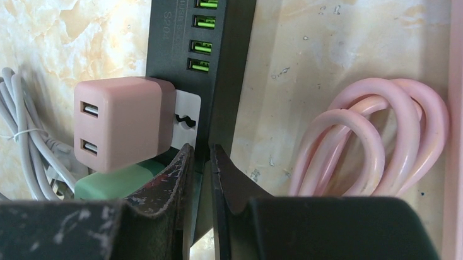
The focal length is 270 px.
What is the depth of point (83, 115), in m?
0.12
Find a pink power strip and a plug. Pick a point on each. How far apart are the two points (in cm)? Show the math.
Pink power strip: at (461, 198), depth ≈ 9.5 cm
Plug: at (123, 105), depth ≈ 12.1 cm
Gap across the image ≈ 13.1 cm
Depth gap = 12.1 - 9.5 = 2.6 cm
Total distance = √(gap across the image² + depth gap²) = √(13.1² + 2.6²) = 13.4 cm
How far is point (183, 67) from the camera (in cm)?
14.3
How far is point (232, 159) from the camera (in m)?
0.17
